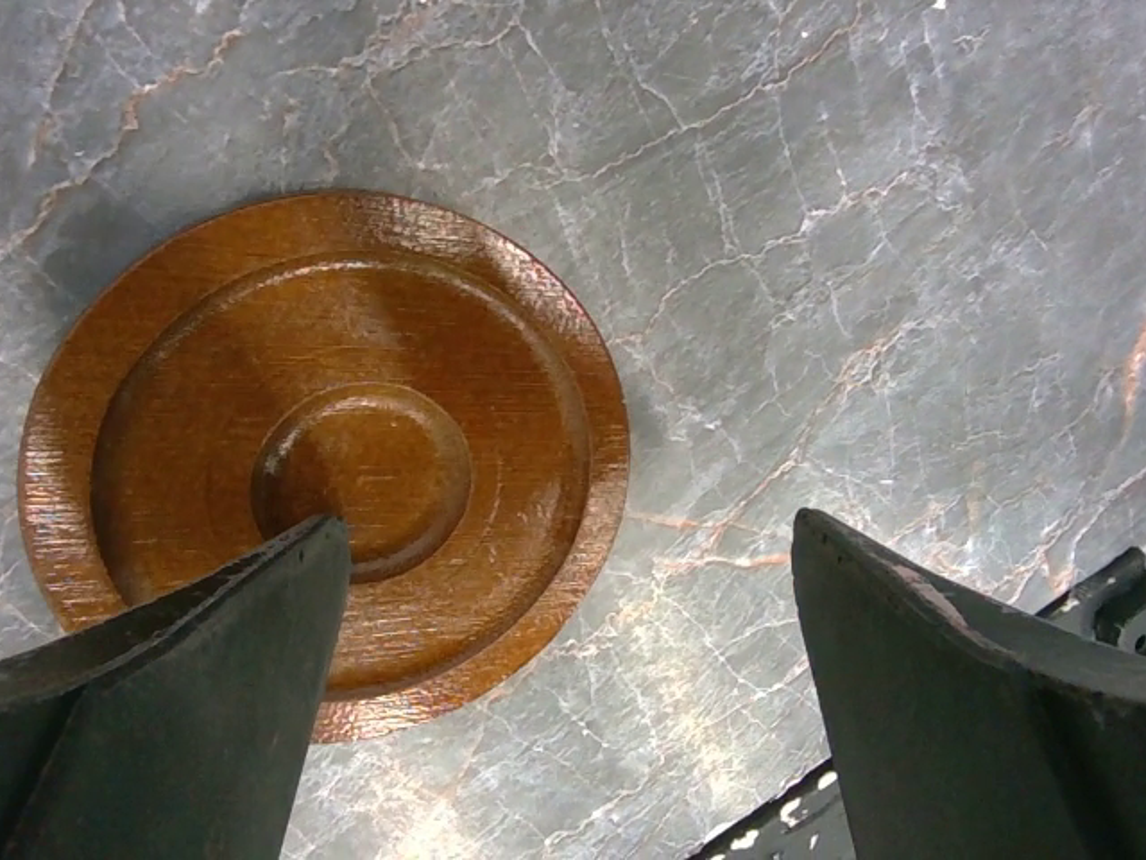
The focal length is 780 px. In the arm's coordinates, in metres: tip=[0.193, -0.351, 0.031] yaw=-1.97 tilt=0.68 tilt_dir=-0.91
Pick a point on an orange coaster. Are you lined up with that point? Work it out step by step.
Orange coaster: pixel (337, 359)
Spot straight below the gripper: (538, 501)
Gap right in the picture ≈ -0.038 m
Gap up in the picture ≈ 0.033 m
Picture right, in the arm's axes = (cos(yaw), sin(yaw)) = (cos(-1.97), sin(-1.97)) = (-0.389, -0.921)
Picture up, in the arm's axes = (-sin(yaw), cos(yaw)) = (0.921, -0.389)
Move = gap right × picture right + gap up × picture up = -0.038 × (-0.389, -0.921) + 0.033 × (0.921, -0.389) = (0.045, 0.022) m
Target = tip + move = (0.193, -0.351) + (0.045, 0.022) = (0.238, -0.329) m
Length of the move = √(0.045² + 0.022²) = 0.050 m
Lined up (within 0.02 m)? 0.050 ≥ 0.02, so no
